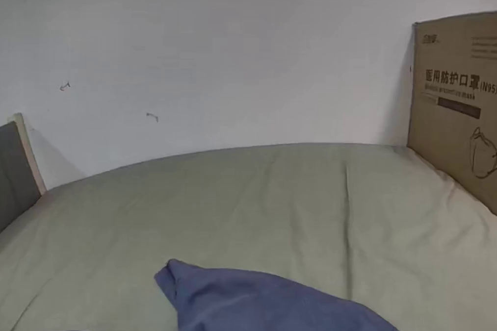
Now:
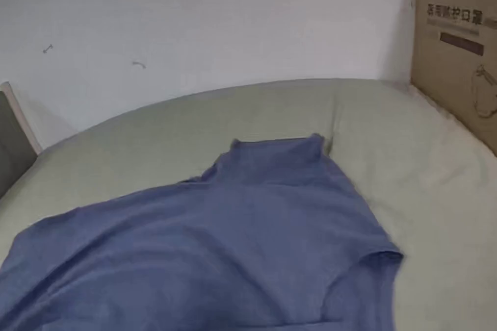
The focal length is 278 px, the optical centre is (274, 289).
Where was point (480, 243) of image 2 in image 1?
[491, 297]
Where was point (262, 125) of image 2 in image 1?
[276, 186]
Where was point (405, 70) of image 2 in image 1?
[402, 134]
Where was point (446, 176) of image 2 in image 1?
[453, 237]
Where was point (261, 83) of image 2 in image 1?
[268, 145]
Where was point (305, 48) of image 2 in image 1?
[311, 112]
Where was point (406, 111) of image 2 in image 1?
[408, 175]
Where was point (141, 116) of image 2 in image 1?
[151, 168]
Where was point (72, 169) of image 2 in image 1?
[81, 212]
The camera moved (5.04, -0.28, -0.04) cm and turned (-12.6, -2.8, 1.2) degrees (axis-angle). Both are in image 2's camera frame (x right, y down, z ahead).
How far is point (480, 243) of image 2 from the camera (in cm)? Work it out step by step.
Match in image 1: (491, 297)
Lens distortion: too large to triangulate
Depth by eye ≈ 28.2 cm
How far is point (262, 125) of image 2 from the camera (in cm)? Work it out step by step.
Match in image 1: (276, 186)
Lens distortion: too large to triangulate
Depth by eye ≈ 50.9 cm
